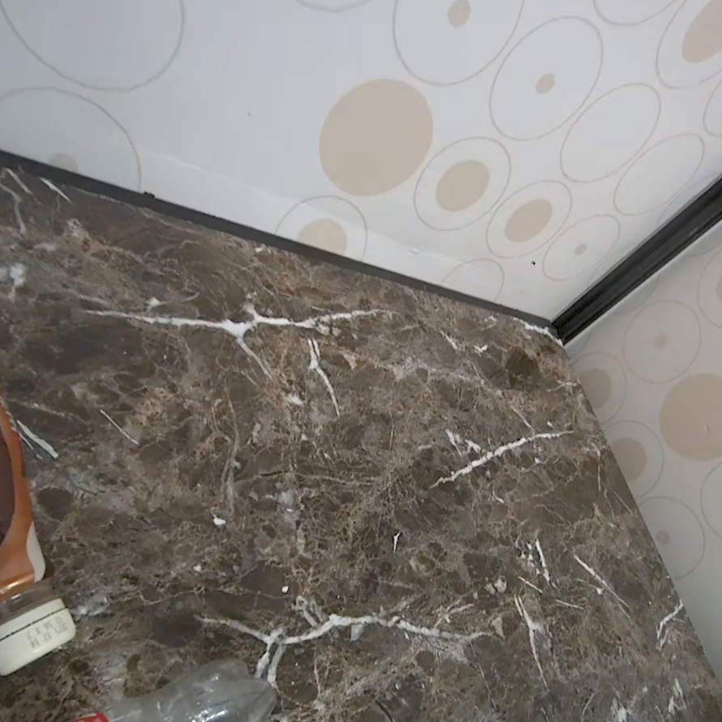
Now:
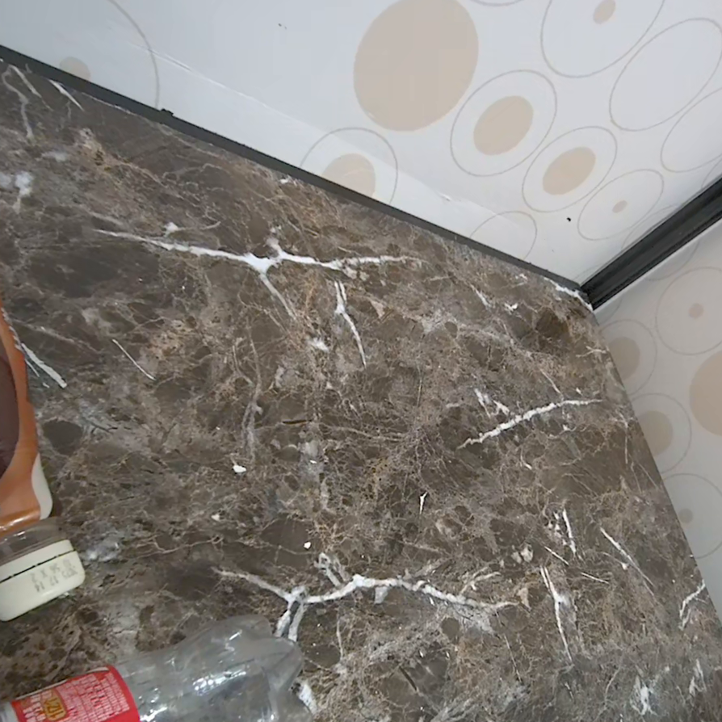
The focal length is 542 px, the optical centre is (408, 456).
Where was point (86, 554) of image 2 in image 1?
[76, 610]
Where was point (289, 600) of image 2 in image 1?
[268, 642]
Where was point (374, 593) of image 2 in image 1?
[350, 631]
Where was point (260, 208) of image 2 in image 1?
[236, 277]
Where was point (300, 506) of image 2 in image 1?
[277, 553]
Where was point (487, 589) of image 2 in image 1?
[461, 621]
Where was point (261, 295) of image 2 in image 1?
[238, 358]
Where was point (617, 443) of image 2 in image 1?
[590, 472]
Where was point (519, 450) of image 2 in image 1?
[491, 485]
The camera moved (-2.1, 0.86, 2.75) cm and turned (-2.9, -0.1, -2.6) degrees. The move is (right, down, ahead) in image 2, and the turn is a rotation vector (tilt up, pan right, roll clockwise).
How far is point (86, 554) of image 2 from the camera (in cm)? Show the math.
Same point in image 1: (76, 610)
Lens distortion: small, but non-square pixels can throw off triangulation
Depth by eye ≈ 24.4 cm
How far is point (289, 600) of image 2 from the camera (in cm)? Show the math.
Same point in image 1: (268, 642)
Lens distortion: small, but non-square pixels can throw off triangulation
Depth by eye ≈ 29.6 cm
